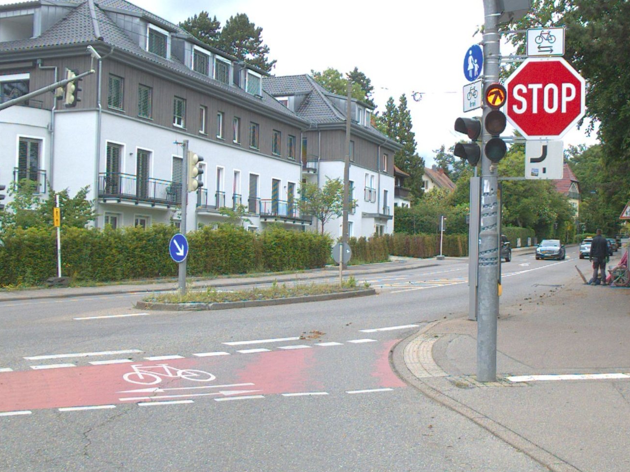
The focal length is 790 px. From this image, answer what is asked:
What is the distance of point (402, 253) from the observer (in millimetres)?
56947

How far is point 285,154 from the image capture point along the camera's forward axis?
5197 cm

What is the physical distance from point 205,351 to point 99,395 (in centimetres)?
328

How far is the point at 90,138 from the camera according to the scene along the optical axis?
35795 millimetres

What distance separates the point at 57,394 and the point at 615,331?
29.7ft

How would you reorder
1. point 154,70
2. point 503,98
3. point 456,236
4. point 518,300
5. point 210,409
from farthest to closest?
point 456,236
point 154,70
point 518,300
point 503,98
point 210,409

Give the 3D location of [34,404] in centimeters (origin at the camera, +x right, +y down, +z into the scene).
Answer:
(-258, 148, 740)

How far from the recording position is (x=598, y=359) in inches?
403

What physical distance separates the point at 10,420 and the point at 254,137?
1691 inches

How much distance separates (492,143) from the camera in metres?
8.61

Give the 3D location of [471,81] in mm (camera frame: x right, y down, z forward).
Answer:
(1863, -1756, 9280)

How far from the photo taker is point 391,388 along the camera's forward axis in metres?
8.43

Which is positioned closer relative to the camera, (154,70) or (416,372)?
(416,372)

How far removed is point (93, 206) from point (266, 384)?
85.7 feet

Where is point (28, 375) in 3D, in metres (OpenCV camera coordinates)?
(-3.17, 1.47, 8.88)

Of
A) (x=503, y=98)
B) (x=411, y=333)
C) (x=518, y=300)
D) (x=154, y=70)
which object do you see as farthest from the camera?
(x=154, y=70)

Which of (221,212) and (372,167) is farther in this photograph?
(372,167)

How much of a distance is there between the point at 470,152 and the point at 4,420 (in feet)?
17.8

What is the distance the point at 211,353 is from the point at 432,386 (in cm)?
343

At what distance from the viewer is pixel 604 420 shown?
674 centimetres

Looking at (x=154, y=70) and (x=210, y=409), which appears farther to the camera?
(x=154, y=70)

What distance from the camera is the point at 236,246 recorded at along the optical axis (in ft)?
112

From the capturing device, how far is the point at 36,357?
10186 mm
